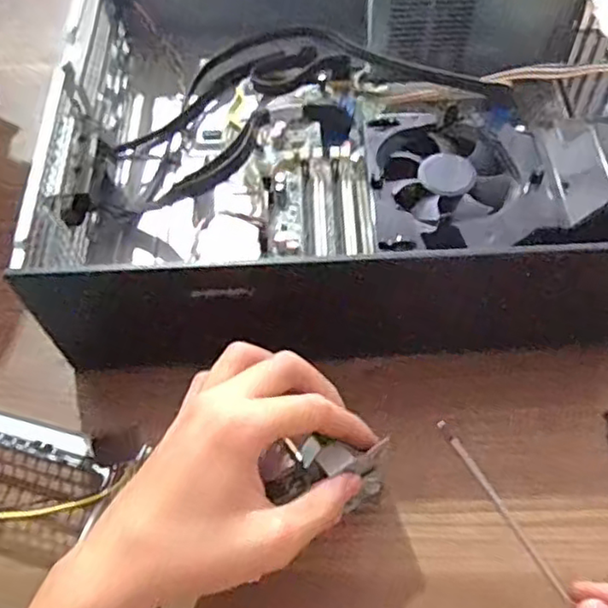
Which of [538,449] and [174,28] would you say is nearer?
[538,449]

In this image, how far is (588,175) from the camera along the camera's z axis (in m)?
0.374

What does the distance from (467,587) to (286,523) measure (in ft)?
0.423

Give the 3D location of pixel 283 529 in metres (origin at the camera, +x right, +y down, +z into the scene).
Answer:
(-0.008, 0.093, 0.260)

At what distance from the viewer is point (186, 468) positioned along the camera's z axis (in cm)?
25.6

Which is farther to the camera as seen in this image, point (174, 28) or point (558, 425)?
point (174, 28)

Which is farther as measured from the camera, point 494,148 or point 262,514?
point 494,148

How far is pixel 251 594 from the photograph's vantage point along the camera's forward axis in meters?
0.333

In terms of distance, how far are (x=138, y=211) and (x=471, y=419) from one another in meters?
0.284

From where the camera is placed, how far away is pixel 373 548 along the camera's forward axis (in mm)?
340

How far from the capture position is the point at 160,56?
22.53 inches

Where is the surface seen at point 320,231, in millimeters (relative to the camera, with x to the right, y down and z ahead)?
(12, -49, 447)

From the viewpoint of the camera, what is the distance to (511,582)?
0.326m

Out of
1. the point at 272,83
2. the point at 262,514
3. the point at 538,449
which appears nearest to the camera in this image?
the point at 262,514

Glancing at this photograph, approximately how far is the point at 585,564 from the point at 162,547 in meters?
0.224

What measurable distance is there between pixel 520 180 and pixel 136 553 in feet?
0.973

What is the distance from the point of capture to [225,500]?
10.09 inches

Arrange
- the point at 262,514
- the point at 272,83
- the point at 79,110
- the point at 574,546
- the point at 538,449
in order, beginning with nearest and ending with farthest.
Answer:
the point at 262,514 → the point at 574,546 → the point at 538,449 → the point at 79,110 → the point at 272,83

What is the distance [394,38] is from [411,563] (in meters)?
0.393

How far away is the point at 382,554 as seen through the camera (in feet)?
1.111

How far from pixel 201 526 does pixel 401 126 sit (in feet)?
0.912

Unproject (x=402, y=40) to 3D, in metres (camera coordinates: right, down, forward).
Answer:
(0.079, -0.207, 0.519)

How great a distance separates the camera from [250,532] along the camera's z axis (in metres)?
0.256
